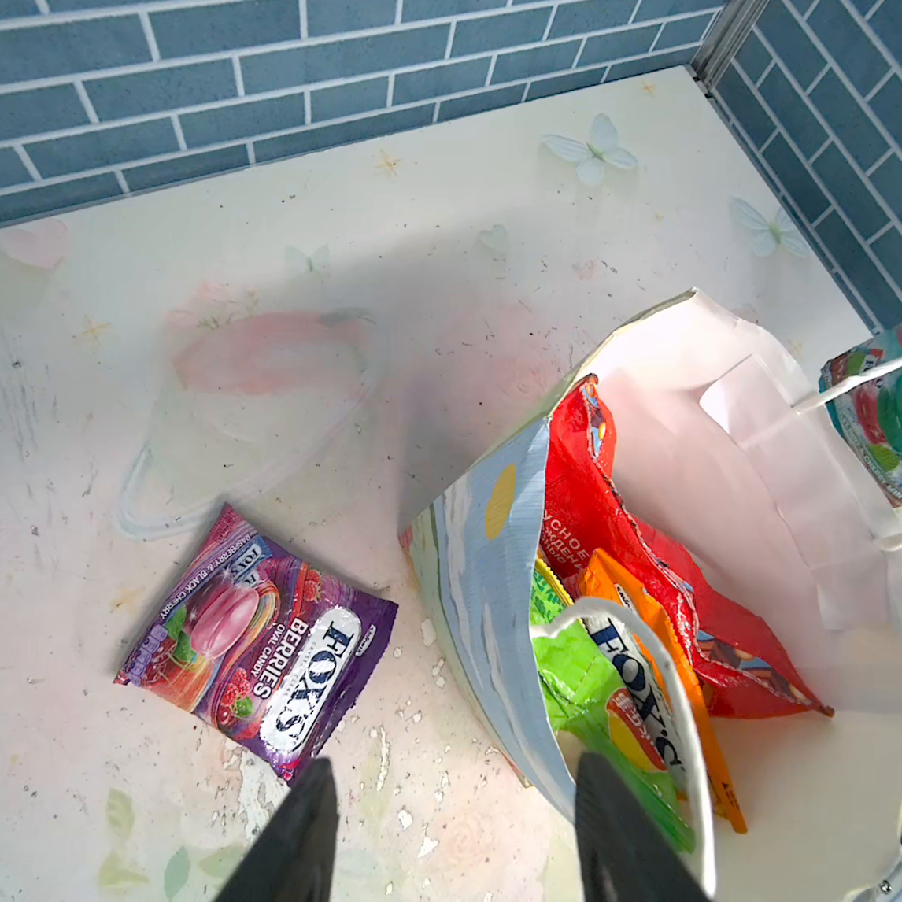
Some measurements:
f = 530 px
If you number the objects in this photo along a horizontal line so that the purple pack near x=266, y=641 gets a larger number than the red pack near x=749, y=677, do you start counting from the right or left?
(A) right
(B) left

(A)

Project the centers of the purple pack near x=266, y=641 and the red pack near x=749, y=677 onto the image's horizontal axis. Which end of the resulting interval, right or left, comes from the red pack near x=749, y=677?
(A) right
(B) left

(A)

